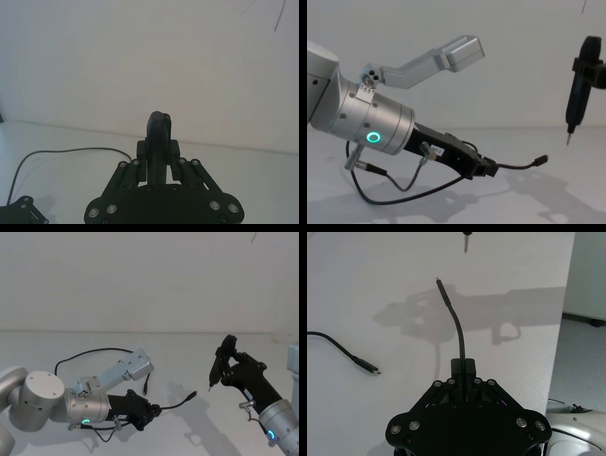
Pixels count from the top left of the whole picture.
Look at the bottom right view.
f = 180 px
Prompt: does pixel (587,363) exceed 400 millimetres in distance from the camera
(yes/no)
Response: yes

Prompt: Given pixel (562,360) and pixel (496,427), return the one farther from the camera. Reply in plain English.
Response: From the camera's viewpoint, the farther of pixel (562,360) and pixel (496,427) is pixel (562,360).

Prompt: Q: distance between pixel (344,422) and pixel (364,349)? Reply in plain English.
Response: Pixel (344,422) and pixel (364,349) sit about 91 millimetres from each other.

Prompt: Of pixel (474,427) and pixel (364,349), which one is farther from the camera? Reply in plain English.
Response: Of pixel (364,349) and pixel (474,427), the camera is farther from pixel (364,349).

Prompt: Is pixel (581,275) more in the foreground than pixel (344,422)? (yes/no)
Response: no

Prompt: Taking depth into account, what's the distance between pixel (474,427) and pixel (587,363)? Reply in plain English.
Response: Measured in 3D, the distance from pixel (474,427) to pixel (587,363) is 1287 millimetres.

